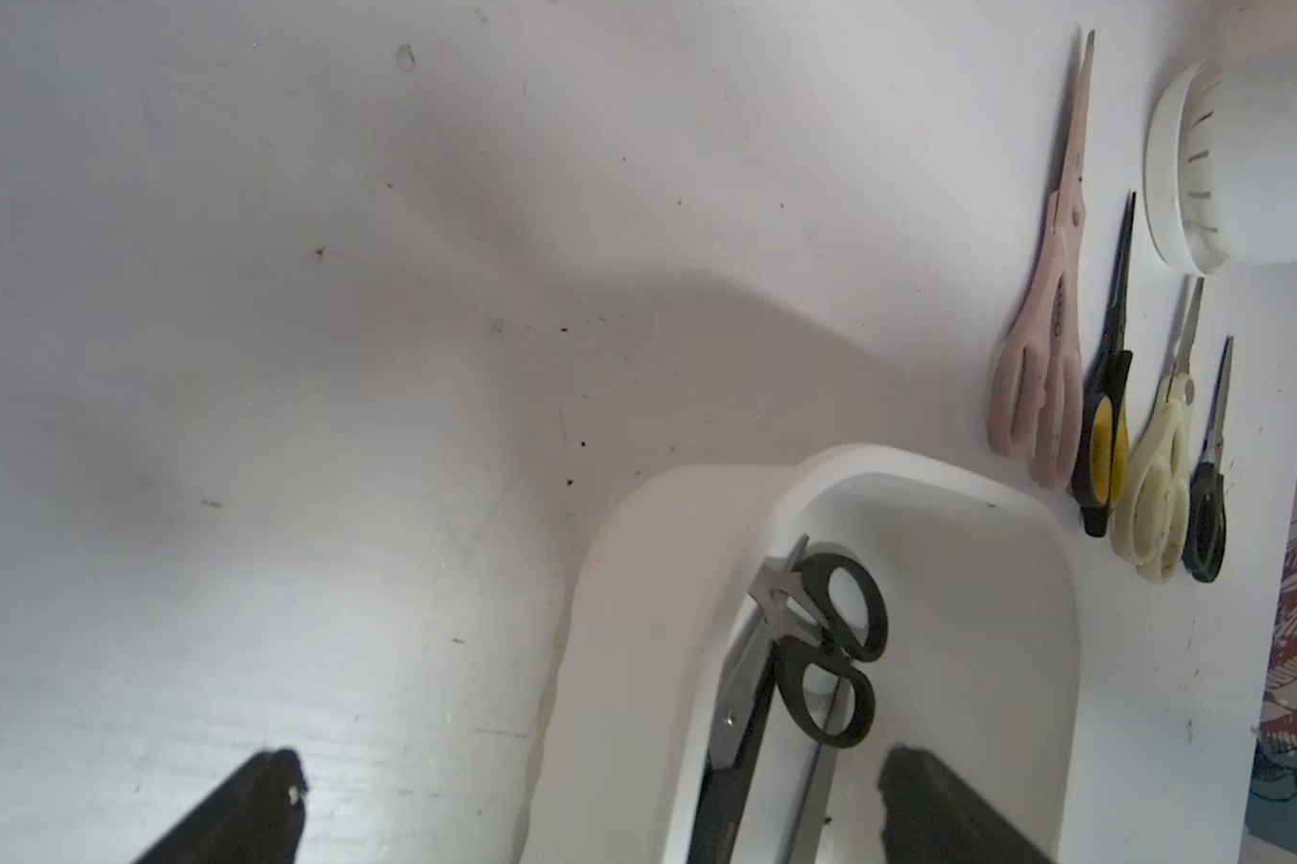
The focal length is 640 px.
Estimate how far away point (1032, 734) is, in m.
0.201
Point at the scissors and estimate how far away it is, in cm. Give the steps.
Position in the image: (1154, 494)
Opposite edges: (1142, 575), (1177, 332)
Size in the image = sqrt((1177 - 1142)^2 + (575 - 332)^2) = 246 px
Real size: about 15.7 cm
Depth = focal length * real size / size in the image = 640 * 15.7 / 246 = 40.8 cm
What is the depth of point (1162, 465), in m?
0.380
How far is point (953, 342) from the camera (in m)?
0.273
